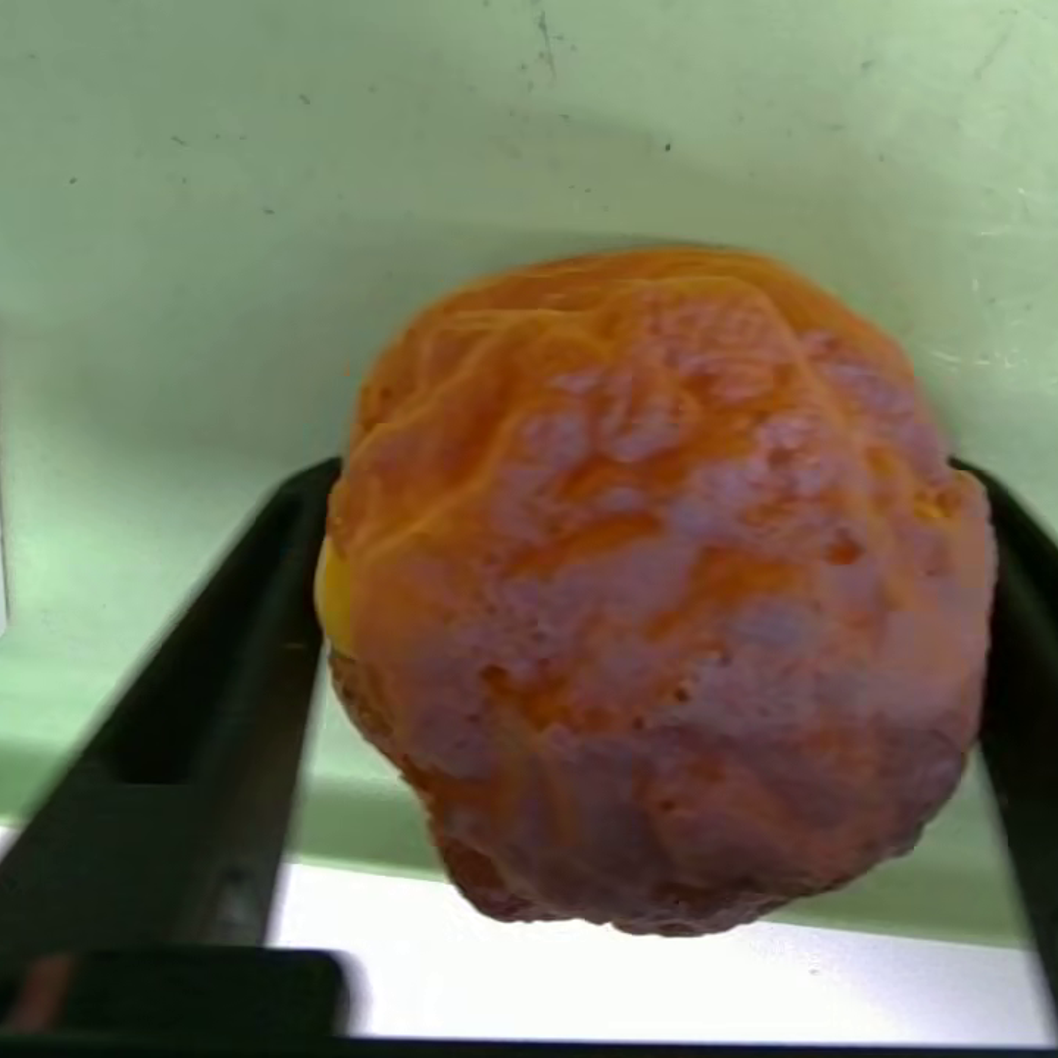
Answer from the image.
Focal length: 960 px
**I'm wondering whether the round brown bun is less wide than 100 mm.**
Yes

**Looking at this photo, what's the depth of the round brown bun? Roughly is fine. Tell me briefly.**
The estimated depth of the round brown bun from the camera is 72 mm.

